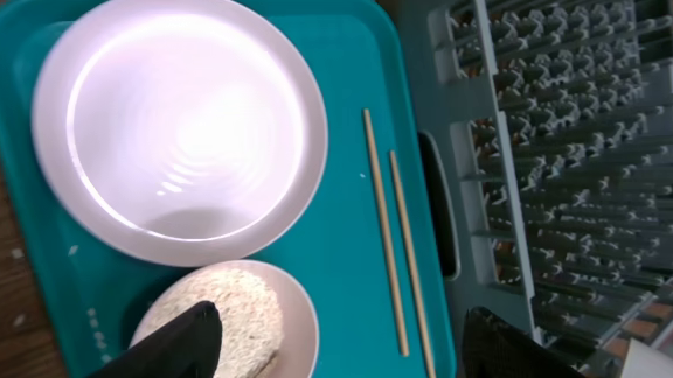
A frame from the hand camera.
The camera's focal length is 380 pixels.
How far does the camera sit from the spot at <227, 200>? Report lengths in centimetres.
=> Depth: 28.3cm.
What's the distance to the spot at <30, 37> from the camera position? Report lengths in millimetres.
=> Approximately 226mm.
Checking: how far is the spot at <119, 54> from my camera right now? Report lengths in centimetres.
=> That's 24.4cm.
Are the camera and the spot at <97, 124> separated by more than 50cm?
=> No
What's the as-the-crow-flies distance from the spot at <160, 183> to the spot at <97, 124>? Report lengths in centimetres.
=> 5.2cm
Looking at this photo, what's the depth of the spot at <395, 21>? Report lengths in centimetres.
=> Around 34.2cm.
